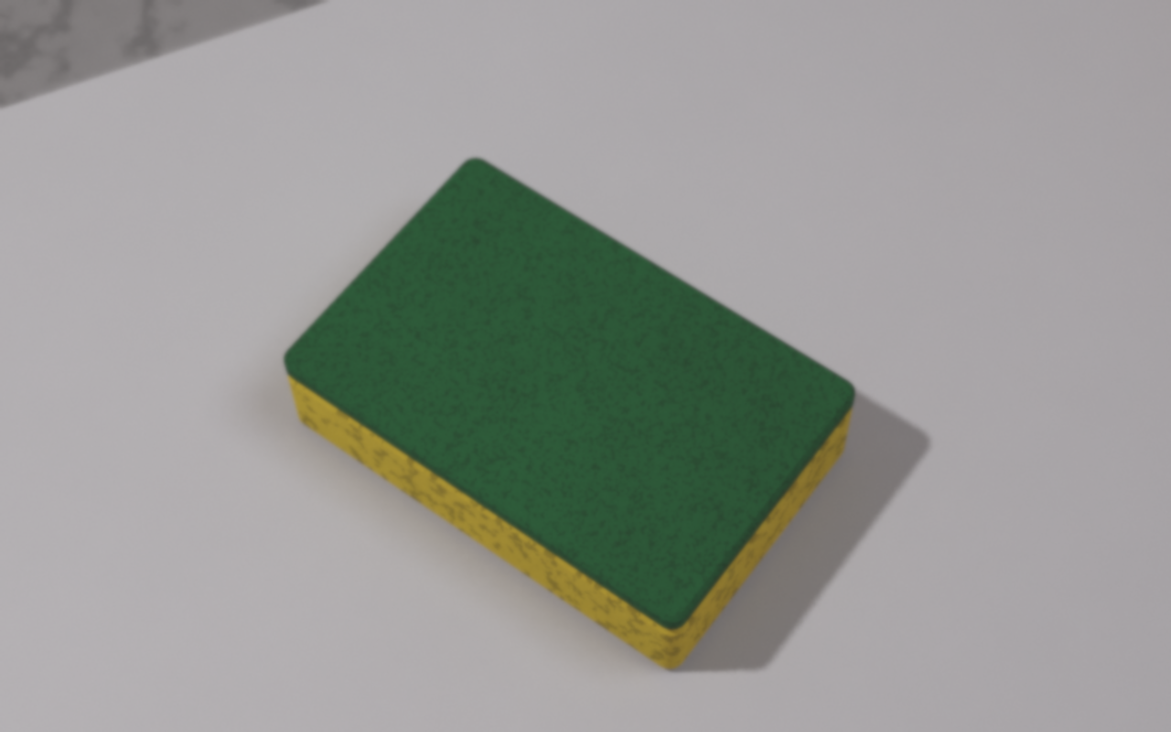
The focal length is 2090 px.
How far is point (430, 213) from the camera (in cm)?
49.4
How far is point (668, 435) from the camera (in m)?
0.46
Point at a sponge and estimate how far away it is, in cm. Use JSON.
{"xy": [572, 407], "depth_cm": 46.7}
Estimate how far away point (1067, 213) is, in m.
0.53
